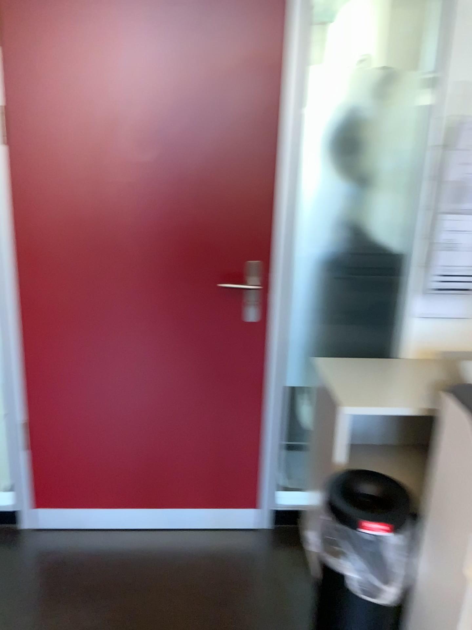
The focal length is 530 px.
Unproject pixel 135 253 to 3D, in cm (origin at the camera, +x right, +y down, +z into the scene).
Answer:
(-36, -19, 188)

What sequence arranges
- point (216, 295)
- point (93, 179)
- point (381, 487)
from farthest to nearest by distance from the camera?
1. point (216, 295)
2. point (93, 179)
3. point (381, 487)

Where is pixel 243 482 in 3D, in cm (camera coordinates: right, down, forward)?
(3, 71, 215)

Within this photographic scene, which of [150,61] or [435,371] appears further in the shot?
[435,371]

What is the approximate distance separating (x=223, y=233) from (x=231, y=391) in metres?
0.61

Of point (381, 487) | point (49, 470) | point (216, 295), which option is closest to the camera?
point (381, 487)

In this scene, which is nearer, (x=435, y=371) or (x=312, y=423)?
(x=435, y=371)

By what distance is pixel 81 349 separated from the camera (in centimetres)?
198

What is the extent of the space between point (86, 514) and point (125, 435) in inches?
15.8

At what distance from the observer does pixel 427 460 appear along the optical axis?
200cm

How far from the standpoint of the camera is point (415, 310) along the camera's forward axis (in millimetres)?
2012

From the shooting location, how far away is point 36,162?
5.87 ft

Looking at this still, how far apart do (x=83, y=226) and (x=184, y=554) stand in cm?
129

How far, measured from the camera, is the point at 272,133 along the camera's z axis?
1.76 m

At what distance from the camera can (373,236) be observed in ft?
6.50

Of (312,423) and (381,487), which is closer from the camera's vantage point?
(381,487)

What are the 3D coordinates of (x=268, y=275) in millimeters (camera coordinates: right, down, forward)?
(119, -117, 1909)

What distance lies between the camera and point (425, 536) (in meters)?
1.39

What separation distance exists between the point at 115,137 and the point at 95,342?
74 centimetres

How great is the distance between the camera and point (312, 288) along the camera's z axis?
1943 mm

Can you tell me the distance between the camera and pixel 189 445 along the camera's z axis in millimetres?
2096

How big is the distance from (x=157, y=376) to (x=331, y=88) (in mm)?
1194

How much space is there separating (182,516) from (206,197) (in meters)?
1.30
